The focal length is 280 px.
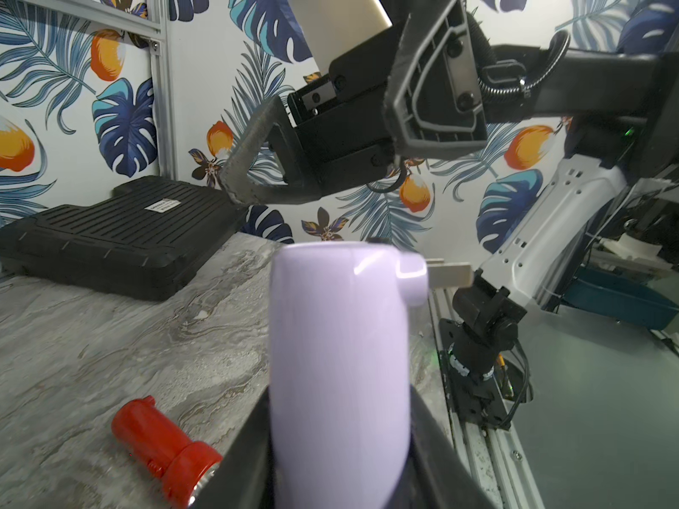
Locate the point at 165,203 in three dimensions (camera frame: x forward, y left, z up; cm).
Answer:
(60.6, 37.1, 10.3)

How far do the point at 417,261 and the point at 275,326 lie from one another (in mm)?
38

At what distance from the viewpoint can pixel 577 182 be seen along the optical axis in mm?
346

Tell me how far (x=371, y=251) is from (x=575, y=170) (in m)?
0.415

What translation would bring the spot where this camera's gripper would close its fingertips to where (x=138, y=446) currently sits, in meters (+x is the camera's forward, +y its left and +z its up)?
(0.184, 0.192, -0.125)

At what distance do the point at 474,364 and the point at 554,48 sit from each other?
1.255 ft

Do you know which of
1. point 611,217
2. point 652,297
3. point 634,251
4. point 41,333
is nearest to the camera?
point 611,217

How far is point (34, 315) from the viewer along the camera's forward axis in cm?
40.8

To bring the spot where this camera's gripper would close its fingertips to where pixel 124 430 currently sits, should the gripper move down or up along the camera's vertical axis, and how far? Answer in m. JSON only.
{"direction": "down", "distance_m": 0.116}

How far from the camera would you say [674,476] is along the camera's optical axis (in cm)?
37.1

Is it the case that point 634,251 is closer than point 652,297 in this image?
No

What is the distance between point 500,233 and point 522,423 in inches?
15.83

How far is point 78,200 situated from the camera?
56.1 centimetres

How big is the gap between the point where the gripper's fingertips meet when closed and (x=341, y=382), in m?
0.040

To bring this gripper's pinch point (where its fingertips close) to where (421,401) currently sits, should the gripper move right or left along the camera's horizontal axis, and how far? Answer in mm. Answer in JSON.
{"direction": "right", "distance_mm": 23}

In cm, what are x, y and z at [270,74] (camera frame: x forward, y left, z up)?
(62.6, 15.6, 38.2)

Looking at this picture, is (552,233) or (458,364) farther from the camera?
(458,364)

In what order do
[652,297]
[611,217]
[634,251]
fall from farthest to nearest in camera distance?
[634,251] > [652,297] > [611,217]

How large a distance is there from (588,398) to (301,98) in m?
0.589

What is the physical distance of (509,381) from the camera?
1.452 feet

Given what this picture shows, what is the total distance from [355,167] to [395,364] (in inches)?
5.79

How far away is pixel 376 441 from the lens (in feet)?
0.213

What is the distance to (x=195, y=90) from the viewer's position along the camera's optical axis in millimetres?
673

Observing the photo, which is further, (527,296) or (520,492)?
(527,296)

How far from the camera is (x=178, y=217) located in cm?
56.7

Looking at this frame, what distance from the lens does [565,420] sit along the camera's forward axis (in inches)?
16.38

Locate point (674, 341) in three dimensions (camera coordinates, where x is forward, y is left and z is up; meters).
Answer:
(0.641, -0.756, -0.184)
